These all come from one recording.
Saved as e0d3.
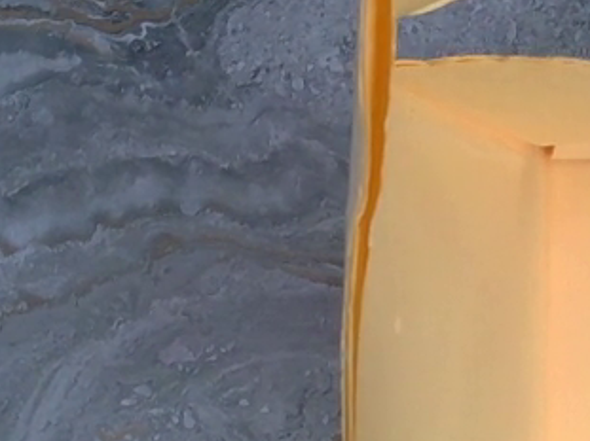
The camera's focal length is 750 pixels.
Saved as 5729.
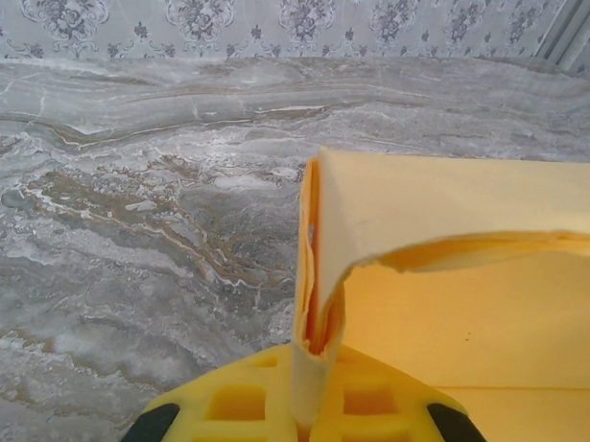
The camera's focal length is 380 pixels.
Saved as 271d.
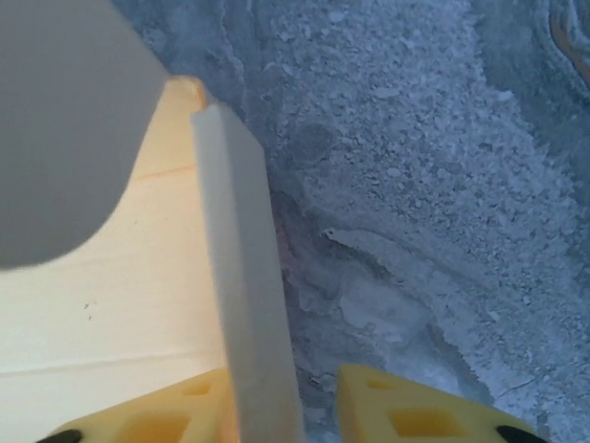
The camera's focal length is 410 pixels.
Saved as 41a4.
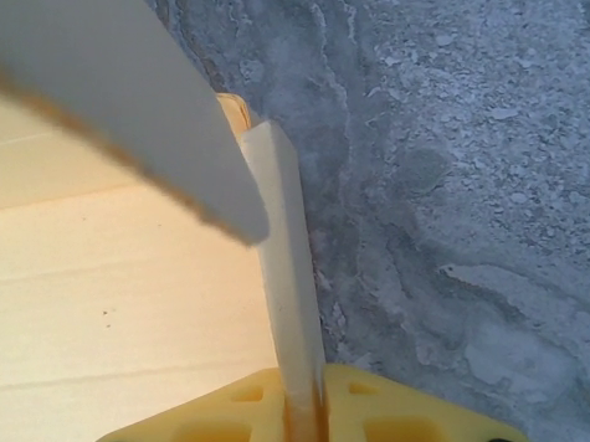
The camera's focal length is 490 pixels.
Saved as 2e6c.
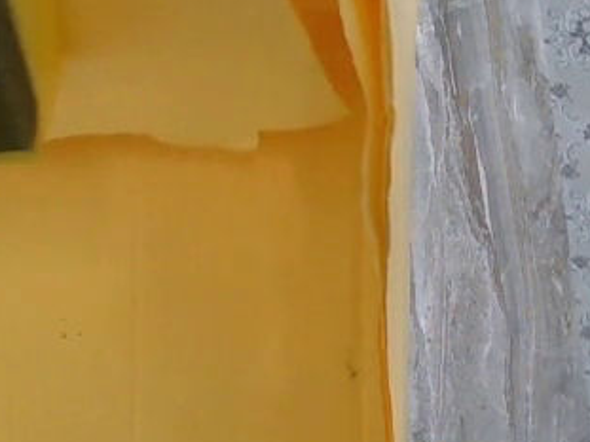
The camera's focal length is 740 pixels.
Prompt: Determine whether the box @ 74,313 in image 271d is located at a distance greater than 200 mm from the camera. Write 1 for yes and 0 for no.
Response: 0

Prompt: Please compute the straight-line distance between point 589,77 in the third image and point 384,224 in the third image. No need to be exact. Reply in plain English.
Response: Straight-line distance, point 589,77 in the third image to point 384,224 in the third image: 61 mm.

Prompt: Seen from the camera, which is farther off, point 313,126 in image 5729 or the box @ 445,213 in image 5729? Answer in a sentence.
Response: Comparing the box @ 445,213 in image 5729 and point 313,126 in image 5729, the more distant object is point 313,126 in image 5729.

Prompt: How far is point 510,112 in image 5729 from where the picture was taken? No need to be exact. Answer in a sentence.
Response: The camera sees point 510,112 in image 5729 at a depth of 388 mm.

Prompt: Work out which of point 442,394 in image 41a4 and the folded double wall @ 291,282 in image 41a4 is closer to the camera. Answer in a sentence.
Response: Of point 442,394 in image 41a4 and the folded double wall @ 291,282 in image 41a4, nearest the camera position is the folded double wall @ 291,282 in image 41a4.

